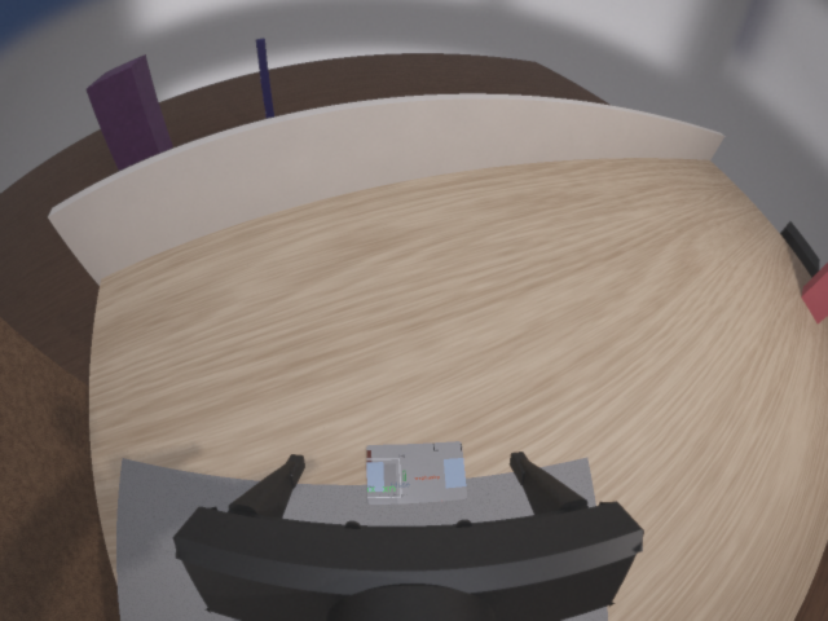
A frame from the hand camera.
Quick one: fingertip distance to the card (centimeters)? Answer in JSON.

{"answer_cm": 13.7}

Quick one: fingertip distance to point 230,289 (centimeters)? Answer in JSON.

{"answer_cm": 31.4}

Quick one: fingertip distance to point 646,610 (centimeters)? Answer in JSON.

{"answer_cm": 33.9}

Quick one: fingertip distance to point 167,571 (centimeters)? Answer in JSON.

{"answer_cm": 27.8}

